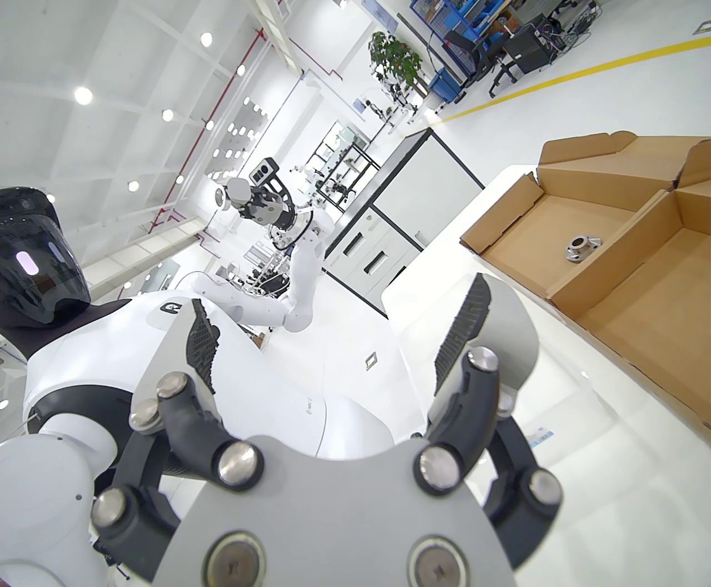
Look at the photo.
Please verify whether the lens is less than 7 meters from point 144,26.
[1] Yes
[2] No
[1] Yes
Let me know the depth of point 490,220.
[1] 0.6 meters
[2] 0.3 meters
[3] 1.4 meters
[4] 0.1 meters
[1] 0.6 meters
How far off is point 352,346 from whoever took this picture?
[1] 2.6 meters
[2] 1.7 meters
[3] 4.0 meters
[1] 2.6 meters
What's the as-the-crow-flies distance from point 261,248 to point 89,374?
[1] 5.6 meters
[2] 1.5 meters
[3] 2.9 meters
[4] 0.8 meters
[1] 5.6 meters
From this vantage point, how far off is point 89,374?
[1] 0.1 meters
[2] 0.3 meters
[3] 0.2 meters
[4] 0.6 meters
[2] 0.3 meters
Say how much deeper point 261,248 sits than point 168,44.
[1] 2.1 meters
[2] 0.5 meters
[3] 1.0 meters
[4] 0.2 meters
[1] 2.1 meters
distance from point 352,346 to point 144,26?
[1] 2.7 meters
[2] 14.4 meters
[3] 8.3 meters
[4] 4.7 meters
[4] 4.7 meters
